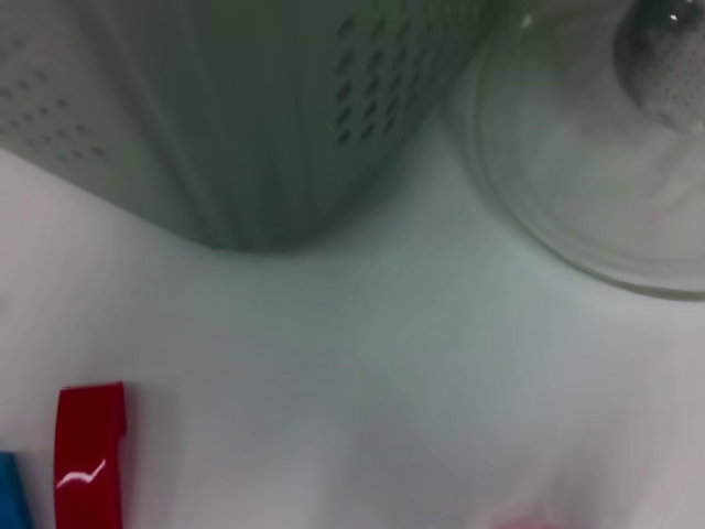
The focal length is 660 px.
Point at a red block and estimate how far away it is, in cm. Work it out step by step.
Location: (88, 463)
Edge pixels: (55, 453), (119, 456)
Size in the image = √((119 - 55)² + (456 - 453)²) = 64 px
Real size ≈ 1.7 cm
Depth = focal length × real size / size in the image = 660 × 1.7 / 64 = 17.5 cm
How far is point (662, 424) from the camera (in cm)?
20.2
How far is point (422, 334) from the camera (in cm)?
21.1
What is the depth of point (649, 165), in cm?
22.0
